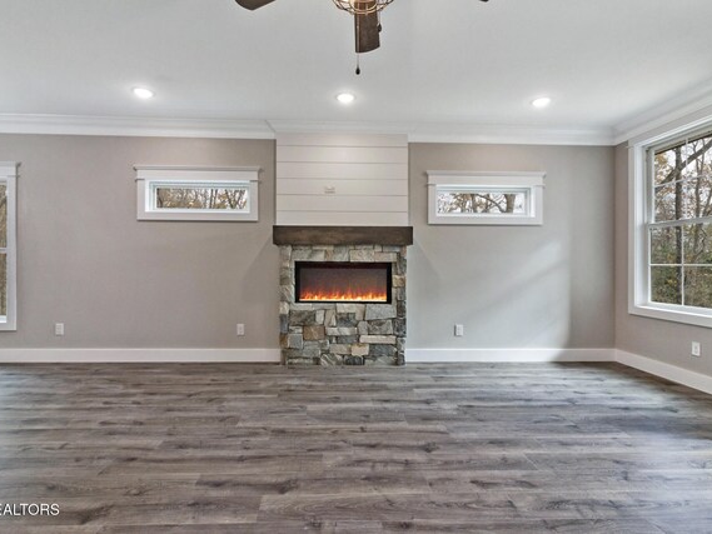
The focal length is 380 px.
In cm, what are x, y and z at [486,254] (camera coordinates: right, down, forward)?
(146, -14, 430)

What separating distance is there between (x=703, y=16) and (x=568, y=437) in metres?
2.75

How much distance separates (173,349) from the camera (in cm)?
408

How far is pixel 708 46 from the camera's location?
2.73 meters

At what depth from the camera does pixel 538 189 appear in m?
4.33

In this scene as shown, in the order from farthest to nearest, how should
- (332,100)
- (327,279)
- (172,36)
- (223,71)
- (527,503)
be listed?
(327,279), (332,100), (223,71), (172,36), (527,503)

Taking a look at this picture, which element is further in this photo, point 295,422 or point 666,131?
point 666,131

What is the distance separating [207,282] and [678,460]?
407 cm

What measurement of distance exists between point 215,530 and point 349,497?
59cm

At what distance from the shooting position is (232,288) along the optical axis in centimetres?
414

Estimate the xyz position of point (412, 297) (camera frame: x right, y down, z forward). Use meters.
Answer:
(0.62, 0.34, 4.24)

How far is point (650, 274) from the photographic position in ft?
13.4

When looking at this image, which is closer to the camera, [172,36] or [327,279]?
[172,36]

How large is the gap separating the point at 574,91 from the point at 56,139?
523 centimetres

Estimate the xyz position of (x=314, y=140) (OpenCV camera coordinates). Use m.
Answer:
(-0.46, -1.38, 4.13)

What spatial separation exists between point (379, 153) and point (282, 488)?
11.0 feet

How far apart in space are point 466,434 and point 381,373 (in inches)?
56.3

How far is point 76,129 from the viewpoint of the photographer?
400 cm

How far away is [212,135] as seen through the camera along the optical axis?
411cm

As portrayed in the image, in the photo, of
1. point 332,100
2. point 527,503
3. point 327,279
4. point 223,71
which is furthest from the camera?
point 327,279

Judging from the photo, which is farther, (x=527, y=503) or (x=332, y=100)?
(x=332, y=100)

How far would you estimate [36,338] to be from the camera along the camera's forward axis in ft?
13.0

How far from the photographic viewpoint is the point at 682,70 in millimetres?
3065
